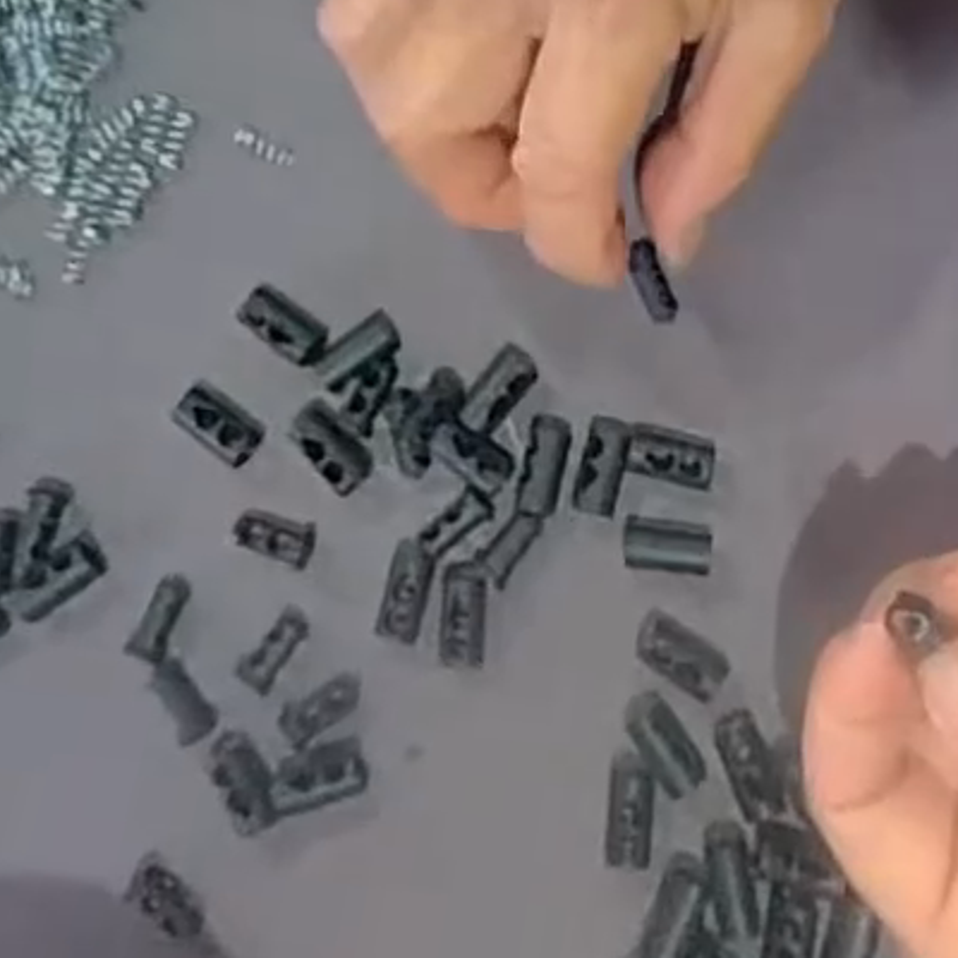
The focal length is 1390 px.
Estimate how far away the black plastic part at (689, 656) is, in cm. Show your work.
Opposite edges: (639, 626), (722, 683)
Physical size ≈ 2.1 cm
Size in pixels = √((722 − 639)² + (683 − 626)²) = 101 px
Distance from the camera = focal length × physical size / size in pixels = 1390 × 2.1 / 101 = 28.9 cm
